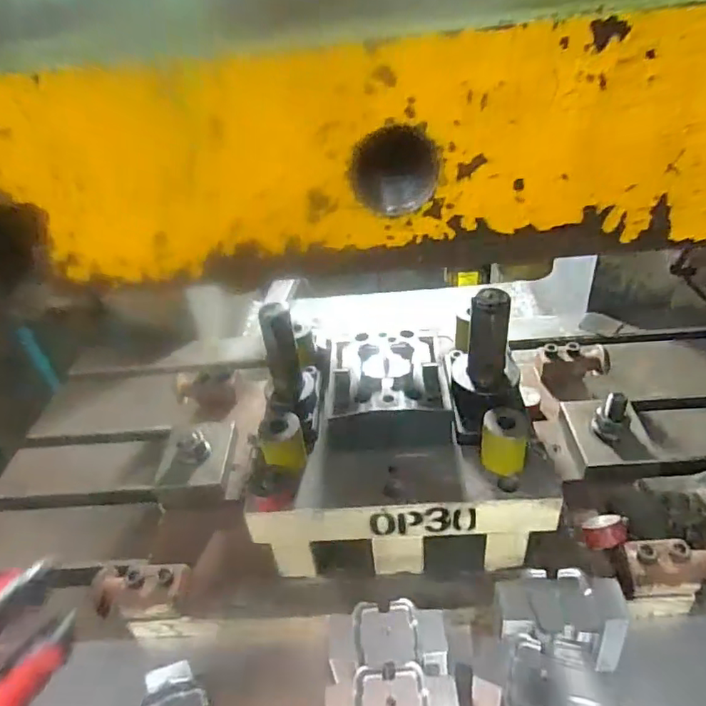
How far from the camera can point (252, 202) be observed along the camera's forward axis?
0.200 m

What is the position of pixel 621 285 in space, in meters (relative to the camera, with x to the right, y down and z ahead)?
(0.449, -0.113, 0.915)

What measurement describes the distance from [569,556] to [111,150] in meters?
0.557

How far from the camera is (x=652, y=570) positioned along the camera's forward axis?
19.69 inches

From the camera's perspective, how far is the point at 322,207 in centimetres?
19.9

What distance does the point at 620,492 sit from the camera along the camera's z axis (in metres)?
0.609

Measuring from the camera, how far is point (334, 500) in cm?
50.9

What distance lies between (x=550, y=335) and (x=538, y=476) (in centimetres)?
47.3

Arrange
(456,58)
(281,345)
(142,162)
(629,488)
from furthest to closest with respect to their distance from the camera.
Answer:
(629,488) → (281,345) → (142,162) → (456,58)

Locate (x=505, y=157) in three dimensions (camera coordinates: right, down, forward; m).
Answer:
(0.052, -0.067, 0.187)

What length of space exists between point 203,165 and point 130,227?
1.52 inches

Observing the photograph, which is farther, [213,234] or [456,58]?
[213,234]

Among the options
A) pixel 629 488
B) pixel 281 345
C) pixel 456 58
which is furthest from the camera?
pixel 629 488

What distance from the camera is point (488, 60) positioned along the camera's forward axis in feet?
0.556

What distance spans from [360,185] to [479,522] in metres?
0.396

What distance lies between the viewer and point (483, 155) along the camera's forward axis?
0.614ft

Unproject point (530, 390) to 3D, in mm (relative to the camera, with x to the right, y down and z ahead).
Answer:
(237, 50, 732)

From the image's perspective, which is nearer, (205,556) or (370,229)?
(370,229)

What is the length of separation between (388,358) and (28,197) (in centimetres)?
41.0

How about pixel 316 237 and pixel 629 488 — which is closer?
pixel 316 237

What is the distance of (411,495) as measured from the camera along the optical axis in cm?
51.0

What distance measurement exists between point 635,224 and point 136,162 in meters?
0.183

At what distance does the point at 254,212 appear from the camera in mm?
202
